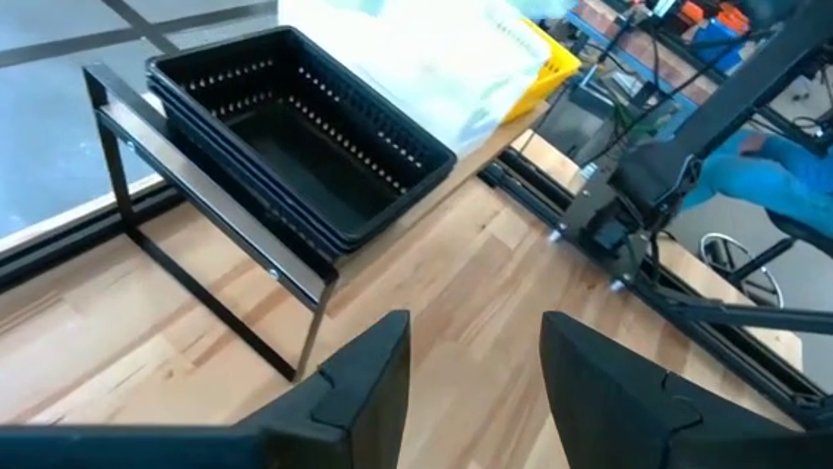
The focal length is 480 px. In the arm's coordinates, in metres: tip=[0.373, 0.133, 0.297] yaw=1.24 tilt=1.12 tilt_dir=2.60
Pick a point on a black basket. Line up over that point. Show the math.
Black basket: pixel (299, 132)
Spot straight below the gripper: below the picture
Offset right in the picture ≈ -0.065 m
Offset up in the picture ≈ 0.240 m
Picture right, in the arm's axes = (cos(yaw), sin(yaw)) = (cos(1.24), sin(1.24)) = (0.325, 0.946)
Picture up, in the arm's axes = (-sin(yaw), cos(yaw)) = (-0.946, 0.325)
Move = offset right × picture right + offset up × picture up = -0.065 × (0.325, 0.946) + 0.240 × (-0.946, 0.325) = (-0.248, 0.017) m
New position = tip + move = (0.373, 0.133) + (-0.248, 0.017) = (0.125, 0.150) m
Distance to move = √((-0.248)² + 0.017²) = 0.249 m
Lined up before moving (within 0.02 m)? 0.249 ≥ 0.02, so no
